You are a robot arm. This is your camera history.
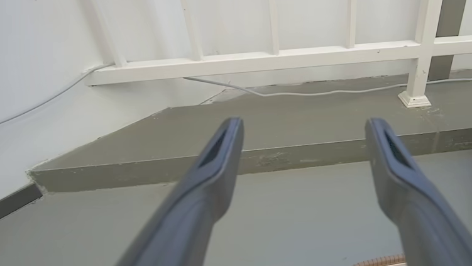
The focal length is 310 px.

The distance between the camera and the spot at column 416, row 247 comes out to 2.6in.
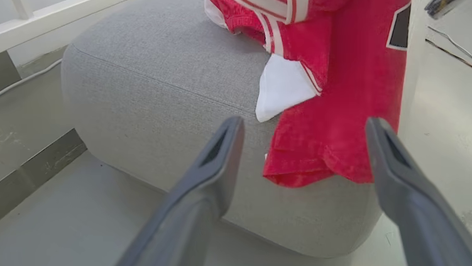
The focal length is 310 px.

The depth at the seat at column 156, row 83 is 17.1in.
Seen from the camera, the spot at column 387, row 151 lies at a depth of 3.4in.
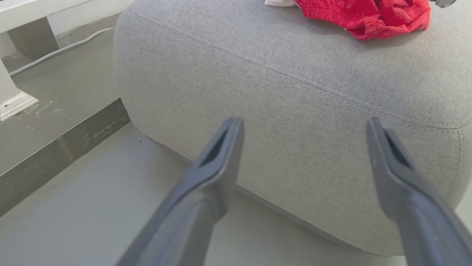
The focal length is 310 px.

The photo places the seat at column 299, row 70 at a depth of 13.6in.
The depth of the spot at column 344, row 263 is 20.2in.
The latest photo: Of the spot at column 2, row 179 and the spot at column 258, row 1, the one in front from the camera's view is the spot at column 258, row 1.
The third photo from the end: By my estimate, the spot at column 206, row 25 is 36.7in from the camera.
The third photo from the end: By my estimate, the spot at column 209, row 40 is 38.0in from the camera.
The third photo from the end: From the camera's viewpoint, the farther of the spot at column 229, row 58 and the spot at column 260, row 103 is the spot at column 260, row 103.
